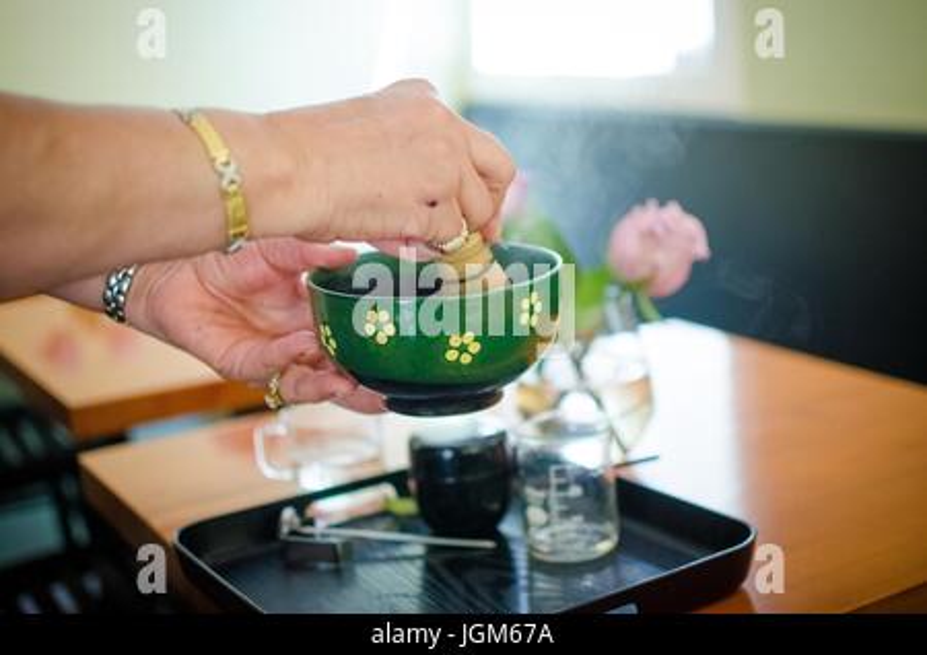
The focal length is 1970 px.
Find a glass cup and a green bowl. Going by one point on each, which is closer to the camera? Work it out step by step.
Glass cup: at (567, 487), depth ~ 114.2 cm
Green bowl: at (435, 328), depth ~ 97.4 cm
Compare the depths: 97.4 < 114.2
Closer: green bowl
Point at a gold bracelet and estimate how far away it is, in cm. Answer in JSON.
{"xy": [223, 176], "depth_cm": 91.7}
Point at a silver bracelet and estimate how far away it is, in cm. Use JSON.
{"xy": [118, 293], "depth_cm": 113.1}
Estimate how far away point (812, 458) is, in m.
1.255
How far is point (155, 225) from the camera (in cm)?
91.2
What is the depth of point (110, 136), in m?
0.895
